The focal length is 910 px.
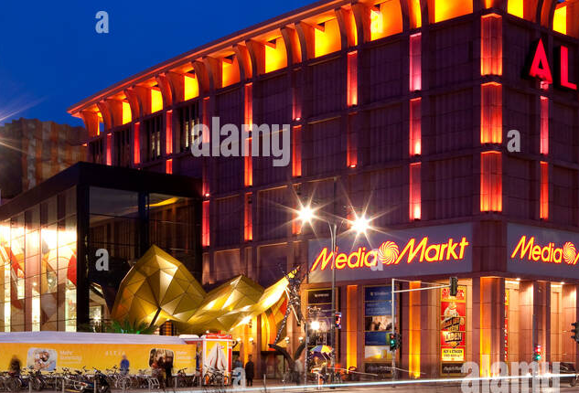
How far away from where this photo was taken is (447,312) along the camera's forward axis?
59628 millimetres

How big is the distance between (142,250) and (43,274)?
794cm

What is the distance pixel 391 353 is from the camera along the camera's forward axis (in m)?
57.6

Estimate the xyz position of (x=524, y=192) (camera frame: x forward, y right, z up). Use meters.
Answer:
(58.97, 15.04, 0.27)

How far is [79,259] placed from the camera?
61.4 m

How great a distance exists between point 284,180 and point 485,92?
17970 mm

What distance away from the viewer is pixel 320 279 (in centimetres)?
6486

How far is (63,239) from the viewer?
63954 mm

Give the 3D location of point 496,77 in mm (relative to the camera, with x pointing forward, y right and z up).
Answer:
(56427, 12698, 7359)

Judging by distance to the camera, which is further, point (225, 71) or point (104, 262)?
point (225, 71)

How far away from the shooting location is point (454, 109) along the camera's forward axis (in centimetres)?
5852

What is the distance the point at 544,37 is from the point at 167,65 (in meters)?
32.8

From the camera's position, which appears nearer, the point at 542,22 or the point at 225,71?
the point at 542,22

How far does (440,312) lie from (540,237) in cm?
811

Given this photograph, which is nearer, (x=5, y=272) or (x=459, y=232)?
(x=459, y=232)

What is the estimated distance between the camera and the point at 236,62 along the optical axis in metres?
74.0

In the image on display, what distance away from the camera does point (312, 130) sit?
6744cm

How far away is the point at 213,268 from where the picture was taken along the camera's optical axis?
7267cm

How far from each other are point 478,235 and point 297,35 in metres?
21.8

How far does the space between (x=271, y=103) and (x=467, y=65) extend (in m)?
18.0

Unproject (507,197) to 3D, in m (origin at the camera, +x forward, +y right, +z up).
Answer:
(57.42, 13.57, -0.08)
